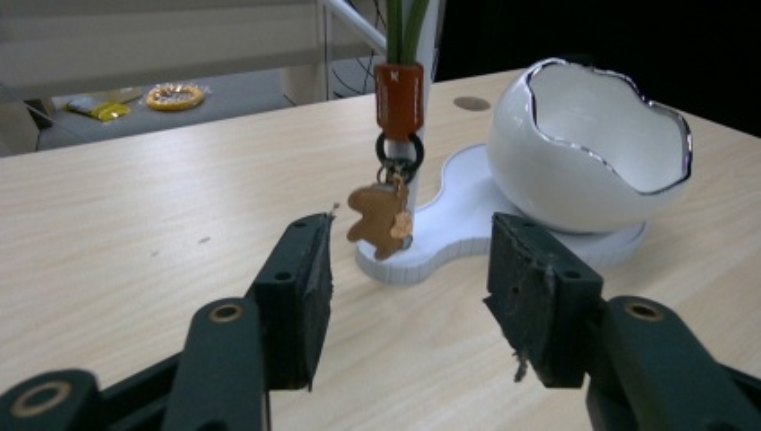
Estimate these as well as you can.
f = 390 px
Question: I'd like the real length of the orange-red tag, please.
A. 3.7 cm
B. 1.9 cm
Answer: A.

Question: is the orange-red tag thinner than 1 cm across
A. No
B. Yes
Answer: A.

